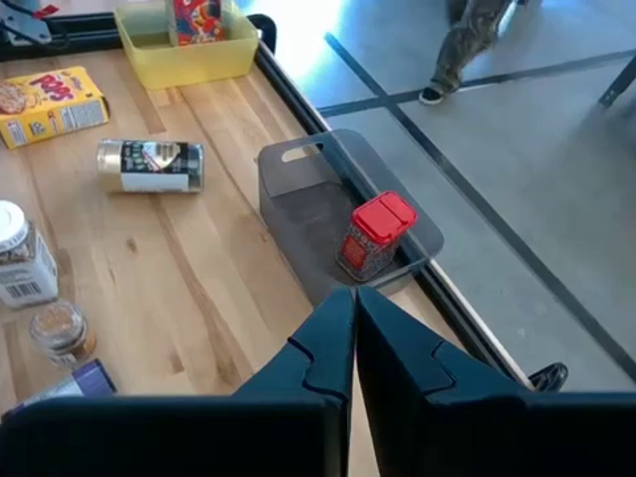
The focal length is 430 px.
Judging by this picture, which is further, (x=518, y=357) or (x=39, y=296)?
(x=518, y=357)

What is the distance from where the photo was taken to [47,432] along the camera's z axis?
35 millimetres

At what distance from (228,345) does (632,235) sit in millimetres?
2139

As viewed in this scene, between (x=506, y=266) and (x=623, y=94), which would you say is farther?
(x=623, y=94)

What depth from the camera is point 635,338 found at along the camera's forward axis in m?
1.59

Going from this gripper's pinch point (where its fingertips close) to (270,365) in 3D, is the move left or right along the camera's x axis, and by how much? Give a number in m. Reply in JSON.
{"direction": "left", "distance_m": 0.019}

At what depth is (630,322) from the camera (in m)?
1.63

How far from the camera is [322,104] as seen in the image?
2.09m

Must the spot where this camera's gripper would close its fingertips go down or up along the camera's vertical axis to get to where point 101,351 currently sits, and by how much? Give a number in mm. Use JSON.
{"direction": "down", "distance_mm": 86}

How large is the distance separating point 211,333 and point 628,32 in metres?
4.13

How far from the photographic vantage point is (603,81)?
273.9 centimetres

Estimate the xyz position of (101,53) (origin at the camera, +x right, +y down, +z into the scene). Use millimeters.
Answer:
(-329, -281, 654)

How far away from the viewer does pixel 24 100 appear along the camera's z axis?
508mm

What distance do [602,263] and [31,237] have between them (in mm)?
2033

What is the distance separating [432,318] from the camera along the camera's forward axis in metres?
0.48

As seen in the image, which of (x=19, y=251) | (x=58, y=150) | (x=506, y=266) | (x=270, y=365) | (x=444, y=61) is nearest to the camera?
(x=270, y=365)

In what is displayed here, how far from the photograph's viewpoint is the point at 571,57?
2.87m

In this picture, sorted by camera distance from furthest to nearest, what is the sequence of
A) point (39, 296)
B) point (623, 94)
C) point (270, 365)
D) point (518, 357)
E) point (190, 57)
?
point (623, 94) > point (518, 357) > point (190, 57) > point (39, 296) > point (270, 365)

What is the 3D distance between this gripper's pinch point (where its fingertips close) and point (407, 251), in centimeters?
40.3

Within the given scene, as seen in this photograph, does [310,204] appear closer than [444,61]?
Yes

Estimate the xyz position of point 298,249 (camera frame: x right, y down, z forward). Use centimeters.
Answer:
(-2.0, 1.2, 44.7)

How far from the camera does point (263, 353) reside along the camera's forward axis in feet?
1.40

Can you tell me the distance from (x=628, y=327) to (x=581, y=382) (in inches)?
14.29

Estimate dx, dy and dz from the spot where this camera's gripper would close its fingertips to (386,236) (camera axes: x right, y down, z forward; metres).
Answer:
(0.057, -0.020, 0.323)

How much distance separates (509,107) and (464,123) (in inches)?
14.77

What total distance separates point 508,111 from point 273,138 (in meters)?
2.12

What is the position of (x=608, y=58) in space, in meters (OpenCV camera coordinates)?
(2.017, -1.245, 2.948)
